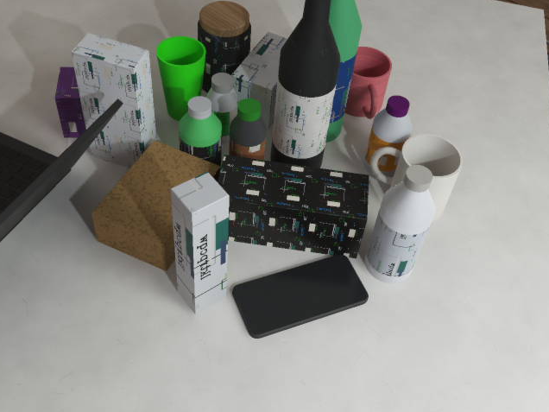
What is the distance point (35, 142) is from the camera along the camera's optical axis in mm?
961

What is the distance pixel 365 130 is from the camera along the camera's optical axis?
3.369ft

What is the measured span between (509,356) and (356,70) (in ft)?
1.667

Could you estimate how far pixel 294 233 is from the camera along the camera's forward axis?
84.3cm

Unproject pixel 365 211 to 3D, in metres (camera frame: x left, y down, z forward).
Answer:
(-0.111, 0.006, 0.814)

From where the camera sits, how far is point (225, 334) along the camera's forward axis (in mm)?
784

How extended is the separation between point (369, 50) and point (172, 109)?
31.9cm

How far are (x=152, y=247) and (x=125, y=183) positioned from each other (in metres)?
0.095

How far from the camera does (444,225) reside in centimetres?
91.5

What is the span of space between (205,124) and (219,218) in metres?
0.211

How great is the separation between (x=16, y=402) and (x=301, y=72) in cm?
48.8

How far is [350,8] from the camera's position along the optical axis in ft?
2.783

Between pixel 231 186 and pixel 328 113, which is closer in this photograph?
pixel 231 186

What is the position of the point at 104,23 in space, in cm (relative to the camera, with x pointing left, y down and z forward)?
(28.9, -31.1, 115.1)

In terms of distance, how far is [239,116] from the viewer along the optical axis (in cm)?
86.2

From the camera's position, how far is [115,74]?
81.6 centimetres

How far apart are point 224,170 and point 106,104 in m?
0.174

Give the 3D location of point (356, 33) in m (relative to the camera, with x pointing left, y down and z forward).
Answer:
(-0.106, -0.225, 0.868)

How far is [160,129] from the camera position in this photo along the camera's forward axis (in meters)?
0.996
